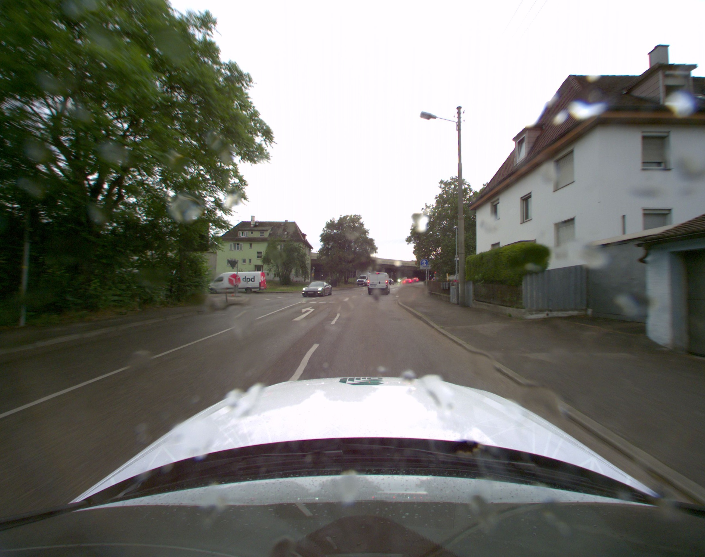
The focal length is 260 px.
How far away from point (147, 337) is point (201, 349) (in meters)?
2.78

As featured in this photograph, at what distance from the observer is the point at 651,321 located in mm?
5747

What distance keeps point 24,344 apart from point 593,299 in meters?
15.2

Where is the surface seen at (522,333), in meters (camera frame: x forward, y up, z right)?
(6.81, -1.44, 4.25)

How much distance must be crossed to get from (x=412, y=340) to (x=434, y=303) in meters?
8.62

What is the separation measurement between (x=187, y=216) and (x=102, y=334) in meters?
5.18

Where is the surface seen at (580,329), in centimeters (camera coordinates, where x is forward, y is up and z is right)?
(682, -133, 576)

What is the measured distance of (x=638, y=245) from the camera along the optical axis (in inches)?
227

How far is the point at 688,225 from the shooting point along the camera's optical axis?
5.47 metres

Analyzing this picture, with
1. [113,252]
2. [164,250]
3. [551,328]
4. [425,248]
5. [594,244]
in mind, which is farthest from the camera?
[425,248]

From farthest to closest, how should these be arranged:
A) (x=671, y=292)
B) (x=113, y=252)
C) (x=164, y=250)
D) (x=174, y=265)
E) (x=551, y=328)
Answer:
1. (x=174, y=265)
2. (x=164, y=250)
3. (x=113, y=252)
4. (x=551, y=328)
5. (x=671, y=292)

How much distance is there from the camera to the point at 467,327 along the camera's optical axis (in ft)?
26.1

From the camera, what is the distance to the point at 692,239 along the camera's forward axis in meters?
5.00

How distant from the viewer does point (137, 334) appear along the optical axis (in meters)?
7.98

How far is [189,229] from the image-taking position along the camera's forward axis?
41.0ft

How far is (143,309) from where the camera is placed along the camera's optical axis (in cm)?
1126

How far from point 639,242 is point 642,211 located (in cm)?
608

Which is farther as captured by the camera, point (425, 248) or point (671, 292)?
point (425, 248)

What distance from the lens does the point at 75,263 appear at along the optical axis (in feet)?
32.4

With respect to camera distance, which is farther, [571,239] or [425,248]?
[425,248]

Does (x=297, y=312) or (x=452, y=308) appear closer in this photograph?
(x=452, y=308)

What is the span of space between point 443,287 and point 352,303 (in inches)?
233

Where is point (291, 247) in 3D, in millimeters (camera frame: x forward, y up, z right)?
(39984, 4326, -10064)
